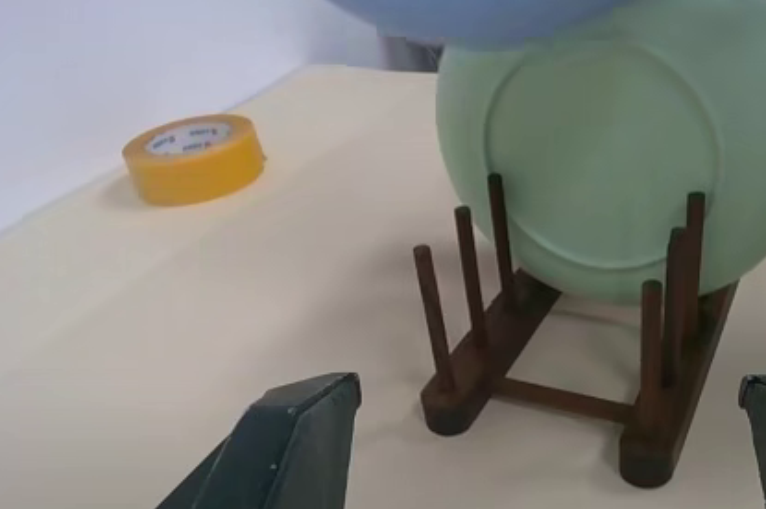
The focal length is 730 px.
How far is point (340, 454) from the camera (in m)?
0.093
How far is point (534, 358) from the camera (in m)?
0.363
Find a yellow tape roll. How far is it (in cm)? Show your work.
Pixel: (194, 157)
Edge pixels: (129, 176), (260, 144)
Apparent span = √((260 − 129)² + (176 − 144)²) = 135 px
Real span ≈ 10.2 cm
Depth = focal length × real span / apparent span = 730 × 10.2 / 135 = 55.2 cm
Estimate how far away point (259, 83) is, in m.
0.761
